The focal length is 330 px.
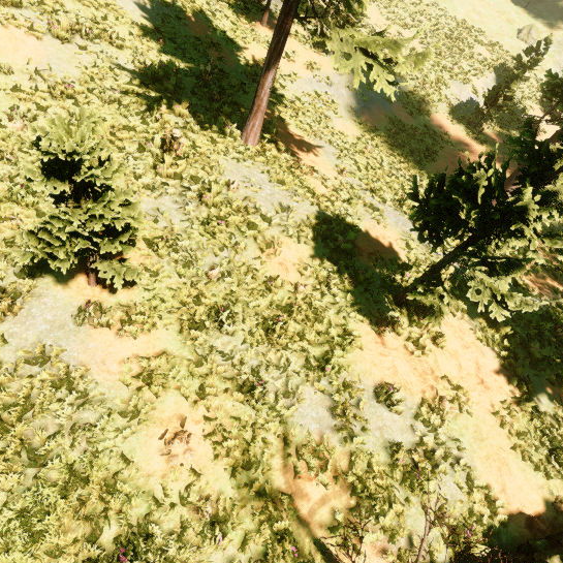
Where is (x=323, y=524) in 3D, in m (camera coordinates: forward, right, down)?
(5.70, 0.74, 4.27)

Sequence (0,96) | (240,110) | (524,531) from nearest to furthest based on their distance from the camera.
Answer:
(524,531) → (0,96) → (240,110)

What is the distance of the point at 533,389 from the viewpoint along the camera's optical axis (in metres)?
9.07

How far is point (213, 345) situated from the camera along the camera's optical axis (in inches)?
273

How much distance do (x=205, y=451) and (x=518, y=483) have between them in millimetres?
6775

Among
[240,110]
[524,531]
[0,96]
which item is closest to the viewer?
[524,531]

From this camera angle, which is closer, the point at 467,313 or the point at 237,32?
the point at 467,313

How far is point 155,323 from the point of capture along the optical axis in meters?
6.74

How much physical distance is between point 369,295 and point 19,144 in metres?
9.56

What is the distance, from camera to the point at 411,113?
21383 mm

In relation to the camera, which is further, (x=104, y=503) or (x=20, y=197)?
(x=20, y=197)

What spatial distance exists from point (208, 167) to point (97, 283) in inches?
193

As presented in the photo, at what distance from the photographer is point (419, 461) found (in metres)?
6.58

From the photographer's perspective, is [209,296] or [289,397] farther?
[209,296]

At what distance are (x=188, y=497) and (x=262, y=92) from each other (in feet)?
35.3

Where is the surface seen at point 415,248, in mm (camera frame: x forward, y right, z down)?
(11306, 4571, -1111)

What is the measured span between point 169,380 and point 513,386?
893cm

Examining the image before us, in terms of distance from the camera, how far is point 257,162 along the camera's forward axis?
11186 mm

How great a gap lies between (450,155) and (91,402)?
22.0 m

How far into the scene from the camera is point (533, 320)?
10918mm

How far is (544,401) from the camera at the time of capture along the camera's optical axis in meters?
9.01

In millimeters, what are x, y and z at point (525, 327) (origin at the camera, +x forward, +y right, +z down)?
(10638, 7854, 1513)

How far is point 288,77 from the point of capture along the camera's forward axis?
1628 cm
